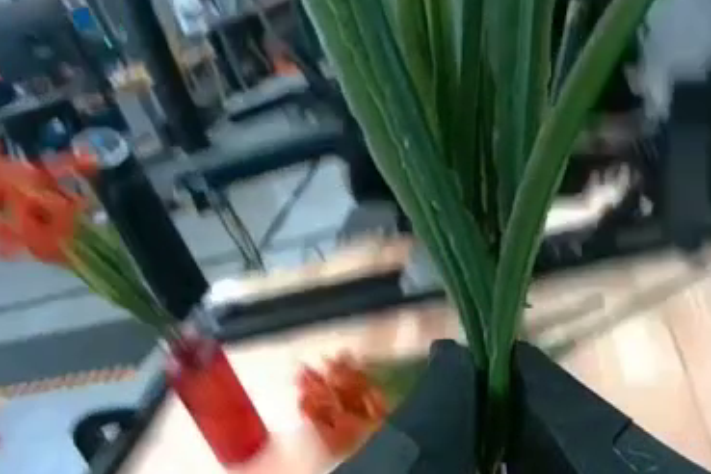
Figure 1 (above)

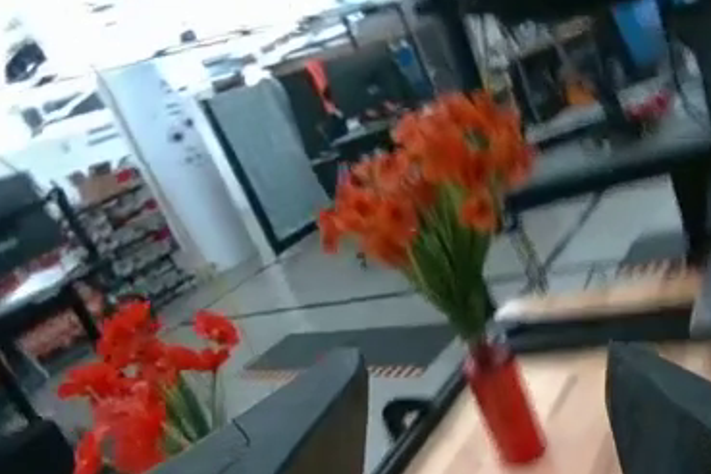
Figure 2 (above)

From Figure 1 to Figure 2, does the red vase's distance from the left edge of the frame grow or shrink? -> Grow.
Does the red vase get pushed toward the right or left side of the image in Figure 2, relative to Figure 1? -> Right.
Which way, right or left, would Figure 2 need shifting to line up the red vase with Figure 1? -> Left.
